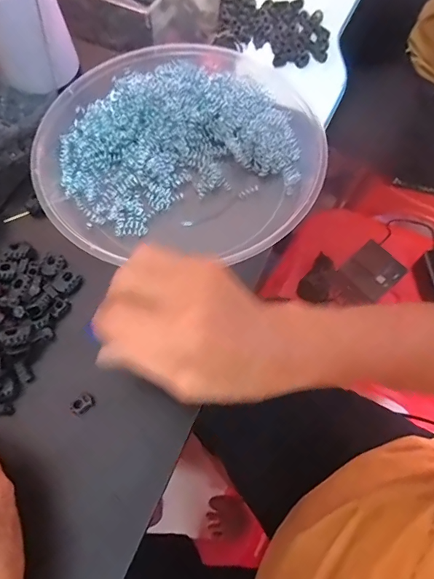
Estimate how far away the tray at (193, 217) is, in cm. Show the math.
Opposite edges: (30, 155), (327, 155)
Real size ≈ 26.7 cm
Size in pixels = 327 - 30 = 297 px
Focal length ≈ 410 px
Depth = focal length · real size / size in pixels = 410 · 26.7 / 297 = 36.9 cm
